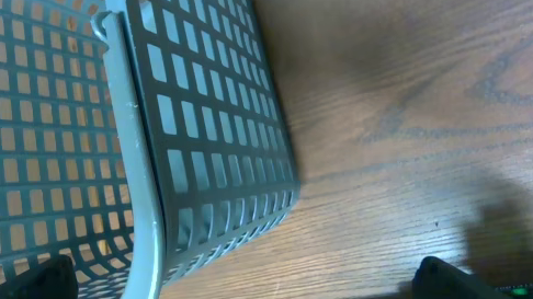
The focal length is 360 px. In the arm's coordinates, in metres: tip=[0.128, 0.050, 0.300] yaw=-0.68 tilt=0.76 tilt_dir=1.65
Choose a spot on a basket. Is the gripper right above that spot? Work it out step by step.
Basket: at (169, 102)
Where the gripper would land: (410, 204)
Offset right in the image ≈ -0.089 m
Offset up in the image ≈ 0.068 m
Image right, in the arm's axes = (cos(yaw), sin(yaw)) = (cos(-0.68), sin(-0.68)) = (0.778, -0.629)
Image up, in the arm's axes = (-sin(yaw), cos(yaw)) = (0.629, 0.778)
Move = offset right × image right + offset up × image up = -0.089 × (0.778, -0.629) + 0.068 × (0.629, 0.778) = (-0.026, 0.109) m
Goal = tip + move = (0.128, 0.050) + (-0.026, 0.109) = (0.102, 0.159) m
Distance to move = √((-0.026)² + 0.109²) = 0.112 m
Lined up (within 0.02 m)? 0.112 ≥ 0.02, so no
